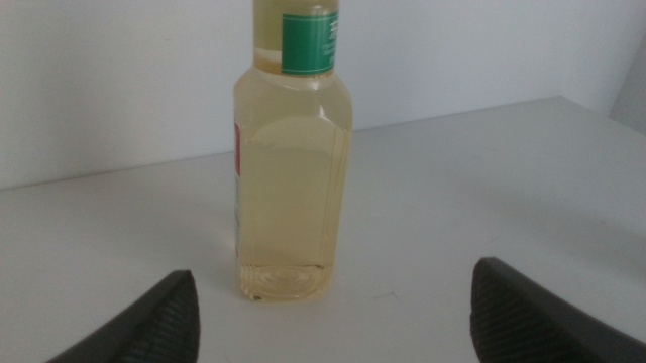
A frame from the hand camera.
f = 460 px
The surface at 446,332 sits 0.29 m from the camera.
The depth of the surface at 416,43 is 0.48 m.
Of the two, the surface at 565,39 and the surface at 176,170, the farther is the surface at 565,39.
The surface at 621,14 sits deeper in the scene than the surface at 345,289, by 0.29 m.
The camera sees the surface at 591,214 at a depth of 0.43 m.
